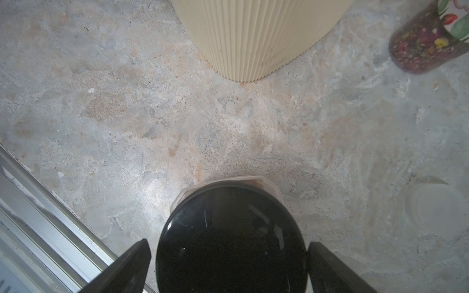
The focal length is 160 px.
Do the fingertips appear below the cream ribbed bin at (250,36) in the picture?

yes

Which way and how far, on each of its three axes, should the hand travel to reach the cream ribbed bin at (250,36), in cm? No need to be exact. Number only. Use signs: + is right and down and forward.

+2, -11, +10

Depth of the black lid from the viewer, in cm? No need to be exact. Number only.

9

